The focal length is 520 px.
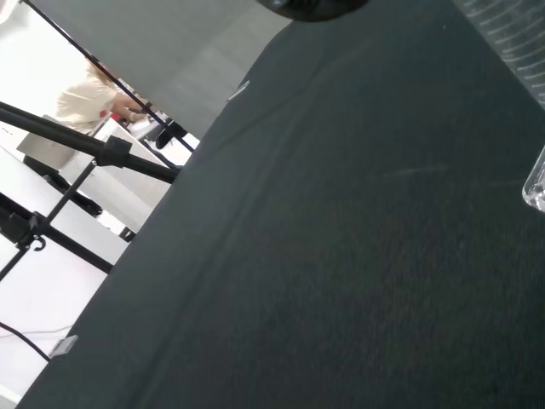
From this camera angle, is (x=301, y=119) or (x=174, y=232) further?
(x=174, y=232)

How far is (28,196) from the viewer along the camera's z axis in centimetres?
245.6

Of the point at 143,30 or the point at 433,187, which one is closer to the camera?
the point at 433,187

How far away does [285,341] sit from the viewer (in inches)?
9.16

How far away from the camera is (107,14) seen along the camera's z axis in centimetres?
217.9

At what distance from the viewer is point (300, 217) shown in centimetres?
31.1

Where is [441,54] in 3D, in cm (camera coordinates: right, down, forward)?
(10.3, -9.4, 32.6)

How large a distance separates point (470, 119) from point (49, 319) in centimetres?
211.7

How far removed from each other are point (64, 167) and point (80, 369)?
99.46 inches

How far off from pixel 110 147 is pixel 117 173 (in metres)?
2.036

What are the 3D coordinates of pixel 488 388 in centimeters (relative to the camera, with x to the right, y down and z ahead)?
(5.9, 5.1, 14.6)

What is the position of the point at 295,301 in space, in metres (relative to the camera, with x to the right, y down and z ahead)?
(0.010, 0.046, 0.250)

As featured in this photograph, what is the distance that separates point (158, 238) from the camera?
20.36 inches

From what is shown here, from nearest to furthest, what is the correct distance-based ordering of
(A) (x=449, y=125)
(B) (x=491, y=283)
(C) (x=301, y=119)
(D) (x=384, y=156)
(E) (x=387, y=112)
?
(B) (x=491, y=283) < (A) (x=449, y=125) < (D) (x=384, y=156) < (E) (x=387, y=112) < (C) (x=301, y=119)

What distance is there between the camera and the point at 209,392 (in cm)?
25.1

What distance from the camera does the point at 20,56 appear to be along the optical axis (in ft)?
12.736

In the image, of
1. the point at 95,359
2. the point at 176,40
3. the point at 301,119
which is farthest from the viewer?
the point at 176,40

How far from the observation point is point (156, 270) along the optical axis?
0.448 meters

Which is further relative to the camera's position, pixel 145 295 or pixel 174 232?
pixel 174 232

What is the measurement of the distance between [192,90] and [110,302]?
1968 millimetres

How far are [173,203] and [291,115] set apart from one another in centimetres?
18.1

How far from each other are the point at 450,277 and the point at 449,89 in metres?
0.137

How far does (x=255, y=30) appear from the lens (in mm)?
1874
